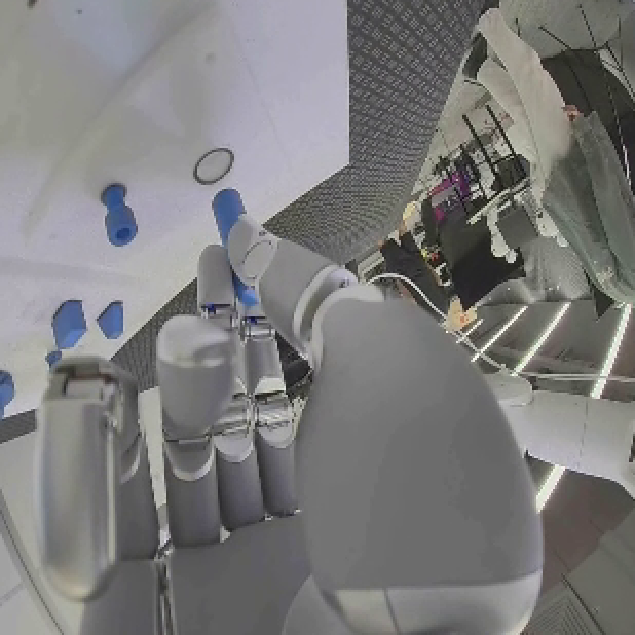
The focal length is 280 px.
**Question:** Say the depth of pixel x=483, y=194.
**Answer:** 250 cm

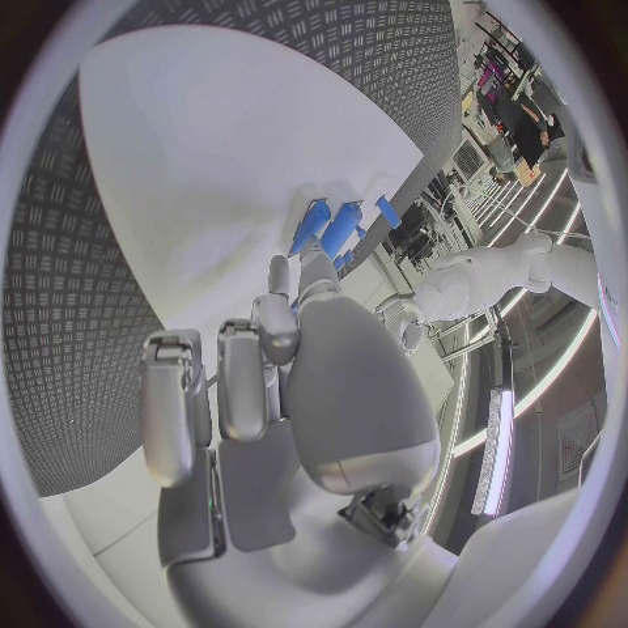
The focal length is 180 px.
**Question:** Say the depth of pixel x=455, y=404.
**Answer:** 157 cm

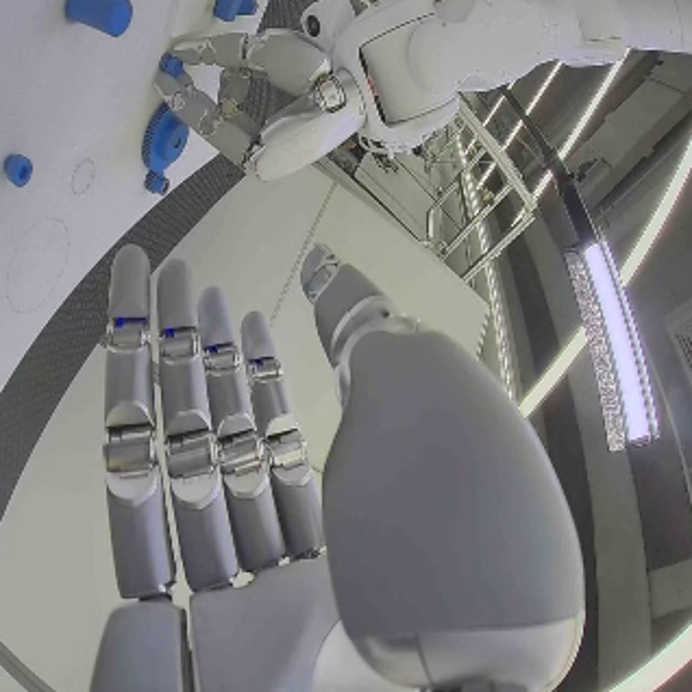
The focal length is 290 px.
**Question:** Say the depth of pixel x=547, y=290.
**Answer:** 218 cm

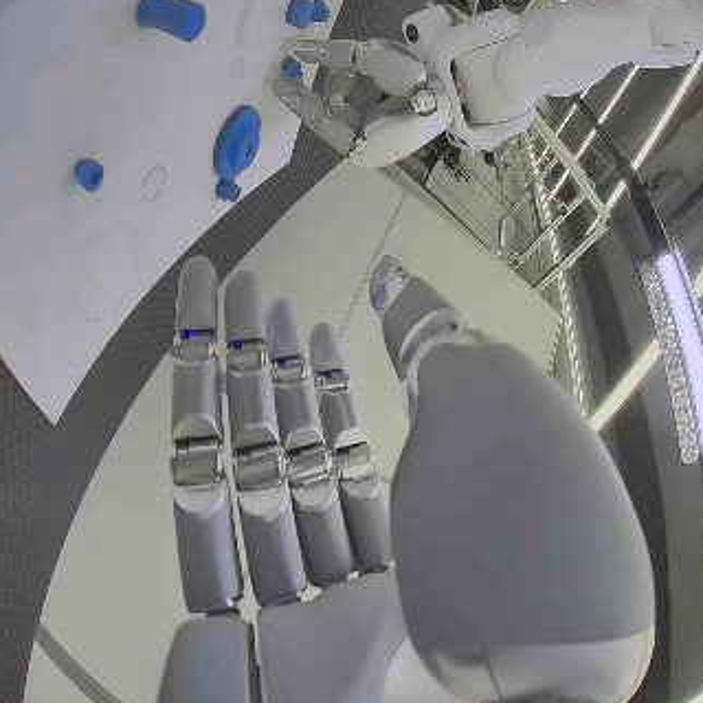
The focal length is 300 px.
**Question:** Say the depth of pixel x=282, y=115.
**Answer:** 32 cm

